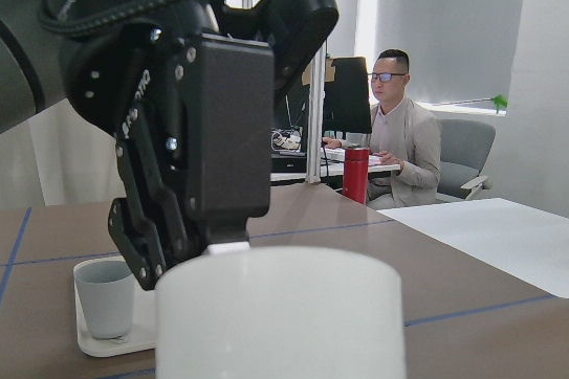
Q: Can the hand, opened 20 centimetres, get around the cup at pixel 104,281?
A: yes
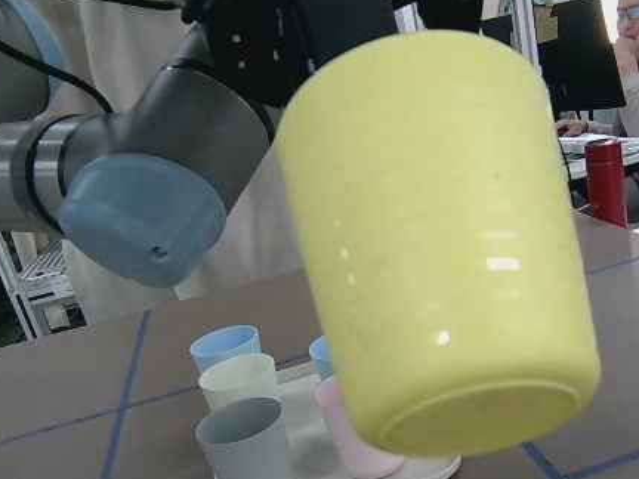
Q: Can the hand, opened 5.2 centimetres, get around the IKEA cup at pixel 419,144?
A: no
